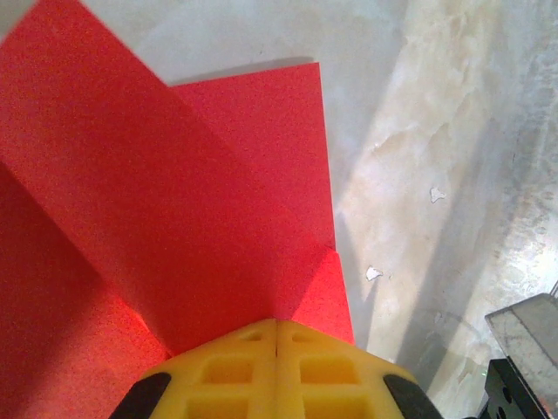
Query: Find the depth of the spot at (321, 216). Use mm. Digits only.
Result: 99
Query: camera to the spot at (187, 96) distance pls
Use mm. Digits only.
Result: 65
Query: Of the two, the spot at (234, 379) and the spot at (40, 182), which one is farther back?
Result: spot at (234, 379)
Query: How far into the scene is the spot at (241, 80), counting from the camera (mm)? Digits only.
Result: 73
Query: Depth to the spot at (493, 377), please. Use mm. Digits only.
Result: 166
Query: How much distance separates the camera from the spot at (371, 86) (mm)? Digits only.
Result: 105
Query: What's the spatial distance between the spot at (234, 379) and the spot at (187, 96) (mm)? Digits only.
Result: 59
